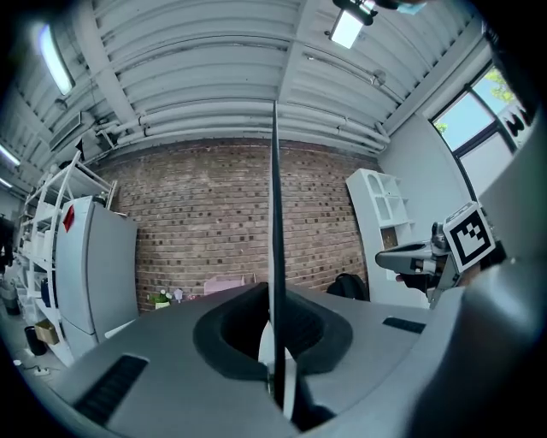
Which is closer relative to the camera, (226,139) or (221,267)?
(221,267)

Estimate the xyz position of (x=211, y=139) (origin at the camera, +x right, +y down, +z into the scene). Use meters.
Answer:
(-0.725, -0.949, 1.320)

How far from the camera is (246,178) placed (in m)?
1.255

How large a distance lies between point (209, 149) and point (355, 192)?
1.724m

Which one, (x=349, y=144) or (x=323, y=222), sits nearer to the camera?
(x=323, y=222)

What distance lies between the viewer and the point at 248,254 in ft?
3.478

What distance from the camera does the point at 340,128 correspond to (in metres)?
1.372

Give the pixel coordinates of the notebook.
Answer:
[275,214]

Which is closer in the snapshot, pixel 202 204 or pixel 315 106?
pixel 202 204

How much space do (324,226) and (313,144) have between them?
116.7 centimetres

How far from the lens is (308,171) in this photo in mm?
1435

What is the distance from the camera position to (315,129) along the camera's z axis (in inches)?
52.64

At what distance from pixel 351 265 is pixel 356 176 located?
3.211ft

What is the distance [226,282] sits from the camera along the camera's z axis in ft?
3.154

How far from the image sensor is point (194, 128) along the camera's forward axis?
110.4 centimetres

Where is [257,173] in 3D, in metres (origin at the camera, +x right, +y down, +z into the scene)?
(-0.152, -0.479, 1.296)

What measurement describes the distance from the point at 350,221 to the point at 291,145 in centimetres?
118.1

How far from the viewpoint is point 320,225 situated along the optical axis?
1.267m
